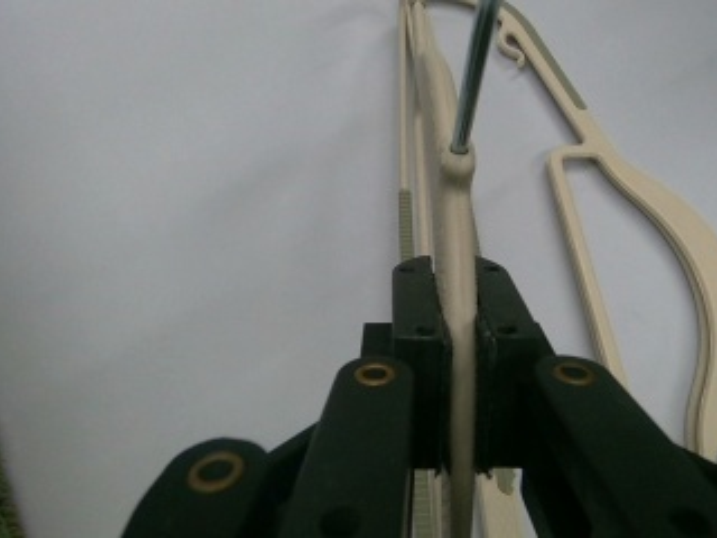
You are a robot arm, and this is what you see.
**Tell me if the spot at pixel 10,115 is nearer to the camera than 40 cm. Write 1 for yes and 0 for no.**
1

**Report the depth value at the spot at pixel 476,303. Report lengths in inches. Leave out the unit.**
3.4

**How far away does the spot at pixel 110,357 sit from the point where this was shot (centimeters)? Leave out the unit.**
20.1

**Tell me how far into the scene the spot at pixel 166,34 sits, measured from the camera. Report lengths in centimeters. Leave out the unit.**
28.3

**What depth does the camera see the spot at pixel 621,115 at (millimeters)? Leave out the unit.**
249

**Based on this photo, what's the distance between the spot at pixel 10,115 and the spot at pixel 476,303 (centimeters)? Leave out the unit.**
27.6

